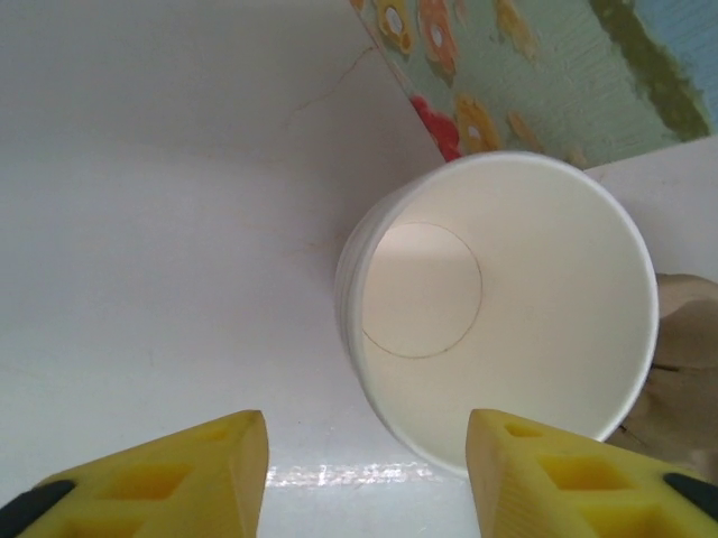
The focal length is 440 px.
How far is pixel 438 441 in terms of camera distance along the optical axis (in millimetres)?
126

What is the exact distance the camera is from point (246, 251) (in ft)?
0.759

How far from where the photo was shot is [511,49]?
0.151 meters

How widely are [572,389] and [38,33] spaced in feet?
0.913

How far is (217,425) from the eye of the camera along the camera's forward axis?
0.274ft

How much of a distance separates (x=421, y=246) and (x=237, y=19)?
151mm

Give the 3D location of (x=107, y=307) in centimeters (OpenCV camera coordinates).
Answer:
(-12.7, 2.0, 22.0)

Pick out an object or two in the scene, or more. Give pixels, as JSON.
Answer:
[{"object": "top cup", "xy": [505, 315]}]

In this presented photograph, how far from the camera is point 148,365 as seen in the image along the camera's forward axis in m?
0.225

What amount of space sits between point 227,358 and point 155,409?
0.145ft

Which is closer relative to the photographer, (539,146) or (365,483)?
(539,146)

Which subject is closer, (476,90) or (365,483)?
(476,90)

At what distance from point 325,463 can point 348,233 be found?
127mm

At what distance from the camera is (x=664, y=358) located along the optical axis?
234mm

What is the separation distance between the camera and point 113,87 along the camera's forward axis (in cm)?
21.8

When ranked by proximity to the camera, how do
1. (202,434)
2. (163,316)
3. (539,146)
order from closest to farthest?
1. (202,434)
2. (539,146)
3. (163,316)

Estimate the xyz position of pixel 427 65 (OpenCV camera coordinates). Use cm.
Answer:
(3.3, -9.7, 21.0)

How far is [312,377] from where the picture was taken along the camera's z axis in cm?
24.0
